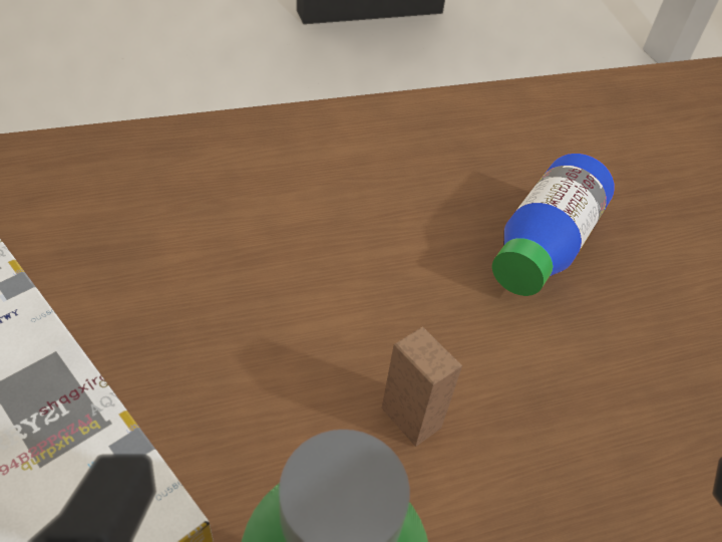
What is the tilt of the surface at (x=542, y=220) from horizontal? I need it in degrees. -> approximately 24°
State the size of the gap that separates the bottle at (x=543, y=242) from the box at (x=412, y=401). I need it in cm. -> approximately 8.7 cm
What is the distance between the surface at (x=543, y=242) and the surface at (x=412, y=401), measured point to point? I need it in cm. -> approximately 12.5 cm
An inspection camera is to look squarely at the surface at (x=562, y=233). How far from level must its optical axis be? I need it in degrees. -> approximately 52°
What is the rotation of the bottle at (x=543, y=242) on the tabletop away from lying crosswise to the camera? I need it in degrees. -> approximately 57°
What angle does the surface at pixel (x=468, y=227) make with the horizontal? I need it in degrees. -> approximately 0°
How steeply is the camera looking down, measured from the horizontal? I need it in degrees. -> approximately 47°
